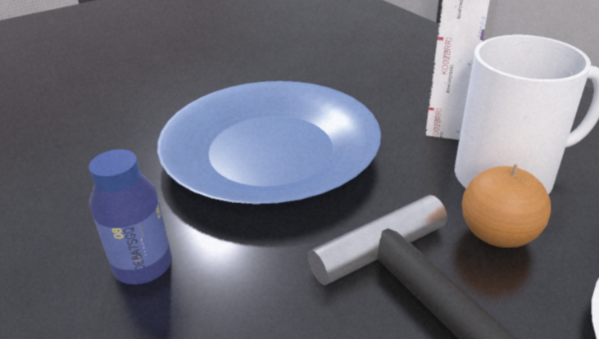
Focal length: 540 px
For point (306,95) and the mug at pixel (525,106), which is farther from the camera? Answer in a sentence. Between the mug at pixel (525,106) and point (306,95), the one that lies farther from the camera is point (306,95).
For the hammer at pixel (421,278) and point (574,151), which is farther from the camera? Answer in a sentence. Between point (574,151) and the hammer at pixel (421,278), the one that lies farther from the camera is point (574,151).
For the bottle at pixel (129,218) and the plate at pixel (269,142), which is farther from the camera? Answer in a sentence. Between the plate at pixel (269,142) and the bottle at pixel (129,218), the one that lies farther from the camera is the plate.
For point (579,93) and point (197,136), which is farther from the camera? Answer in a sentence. Between point (197,136) and point (579,93), the one that lies farther from the camera is point (197,136).
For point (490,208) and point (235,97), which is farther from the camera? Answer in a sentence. Between point (235,97) and point (490,208), the one that lies farther from the camera is point (235,97).
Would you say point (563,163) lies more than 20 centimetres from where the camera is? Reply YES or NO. YES.
